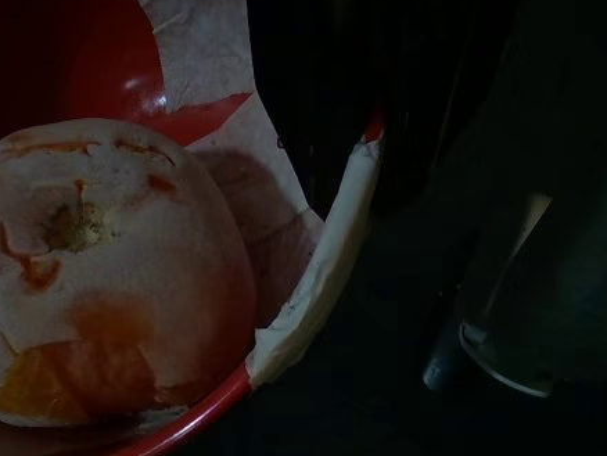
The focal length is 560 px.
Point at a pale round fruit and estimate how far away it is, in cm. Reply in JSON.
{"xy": [85, 291], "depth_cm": 10.4}
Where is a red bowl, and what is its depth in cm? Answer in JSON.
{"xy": [82, 60], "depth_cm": 15.9}
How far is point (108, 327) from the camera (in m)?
0.103
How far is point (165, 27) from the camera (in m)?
0.154
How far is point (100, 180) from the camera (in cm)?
11.1
